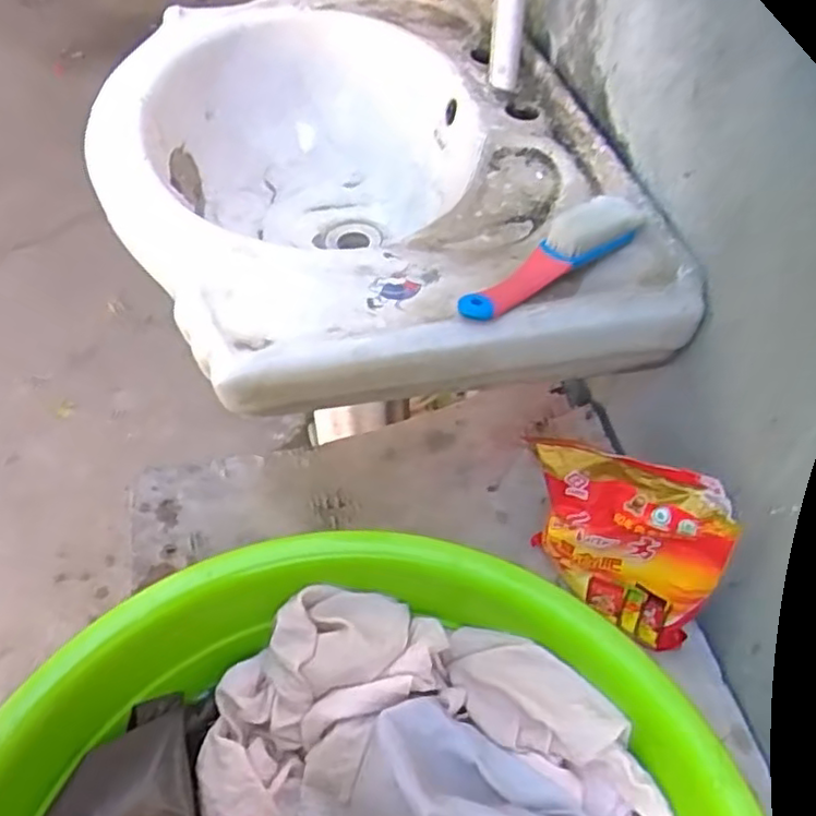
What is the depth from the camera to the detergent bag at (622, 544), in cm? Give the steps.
Edges: (643, 461), (643, 647)
True size parallel to the image plane ≈ 13.5 cm
Apparent size = 647 − 461 = 186 px
Focal length ≈ 720 px
Distance from the camera = focal length × true size ÷ apparent size = 720 × 13.5 ÷ 186 = 52.3 cm
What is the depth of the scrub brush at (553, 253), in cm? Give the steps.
Edges: (457, 312), (640, 210)
True size parallel to the image plane ≈ 14.1 cm
Apparent size = √((640 − 457)² + (312 − 210)²) = 210 px
Distance from the camera = focal length × true size ÷ apparent size = 720 × 14.1 ÷ 210 = 48.3 cm
